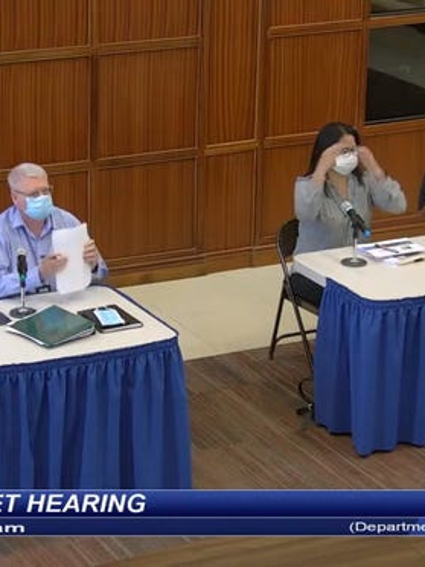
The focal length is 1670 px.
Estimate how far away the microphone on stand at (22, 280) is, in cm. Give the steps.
Opposite edges: (24, 250), (17, 318)
Real size ≈ 28.2 cm
Size in the image = √((24 − 17)² + (318 − 250)²) = 68 px
Distance from the camera = focal length × real size ÷ size in the image = 1670 × 28.2 ÷ 68 = 692.6 cm
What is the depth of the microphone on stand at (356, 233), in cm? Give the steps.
Opposite edges: (349, 201), (350, 267)
Real size ≈ 30.0 cm
Size in the image = √((350 − 349)² + (267 − 201)²) = 66 px
Distance from the camera = focal length × real size ÷ size in the image = 1670 × 30.0 ÷ 66 = 759.1 cm
